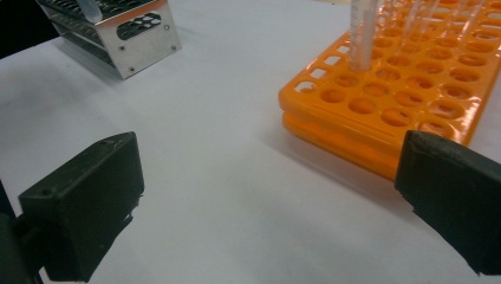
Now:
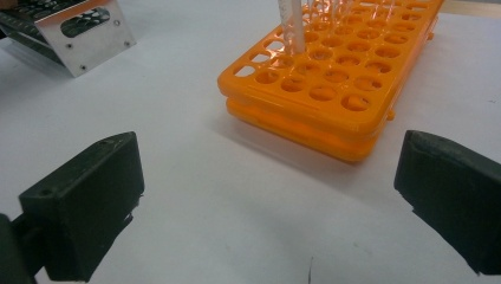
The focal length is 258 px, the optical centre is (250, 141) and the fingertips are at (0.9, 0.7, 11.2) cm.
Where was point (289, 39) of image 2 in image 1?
[353, 55]
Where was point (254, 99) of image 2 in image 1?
[315, 117]
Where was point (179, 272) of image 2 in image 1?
out of view
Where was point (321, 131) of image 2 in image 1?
[391, 157]
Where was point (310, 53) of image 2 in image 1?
[376, 72]
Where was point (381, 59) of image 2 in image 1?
[458, 83]
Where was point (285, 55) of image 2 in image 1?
[348, 72]
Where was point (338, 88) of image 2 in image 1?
[412, 113]
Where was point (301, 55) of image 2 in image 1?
[367, 73]
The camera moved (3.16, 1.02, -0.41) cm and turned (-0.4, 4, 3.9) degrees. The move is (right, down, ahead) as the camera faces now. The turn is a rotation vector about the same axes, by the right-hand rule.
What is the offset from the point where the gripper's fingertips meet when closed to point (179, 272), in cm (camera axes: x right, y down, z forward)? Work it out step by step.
In image 1: out of view, so can't triangulate
Depth ≈ 15.4 cm
Right of the camera = (x - centre x) × depth / focal length = (179 - 250) × 15.4 / 258 = -4.2 cm
Down from the camera = (y - centre y) × depth / focal length = (272 - 141) × 15.4 / 258 = 7.8 cm
From the fingertips = (right, down, depth) - fingertips = (-4.2, 7.8, 15.4) - (0.9, 0.7, 11.2) = (-5.1, 7.1, 4.2) cm
If I closed now, would that point be between the fingertips? no
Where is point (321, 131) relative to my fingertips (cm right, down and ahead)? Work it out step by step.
In image 1: (391, 157)
Lens distortion: small
With the camera's turn undone = (391, 157) rotated by (0.4, -4, -3.9) degrees = (369, 146)
Disparity in x = 369 - 321 = 48 px
Pixels from centre = 369 - 250 = 119 px
Depth = (focal length × move right - pixels from centre × move ahead) / disparity = (258 × 3.16 - 119 × (-0.41)) / 48 = (815.28 - (-48.79)) / 48 = 864.07 / 48 = 18.0 cm
Right of the camera = (x - centre x) × depth / focal length = (321 - 250) × 18.0 / 258 = 5.0 cm
Down from the camera = (y - centre y) × depth / focal length = (131 - 141) × 18.0 / 258 = -0.7 cm
From the fingertips = (right, down, depth) - fingertips = (5.0, -0.7, 18.0) - (0.9, 0.7, 11.2) = (4.1, -1.4, 6.8) cm
If I closed now, would that point be between the fingertips? no
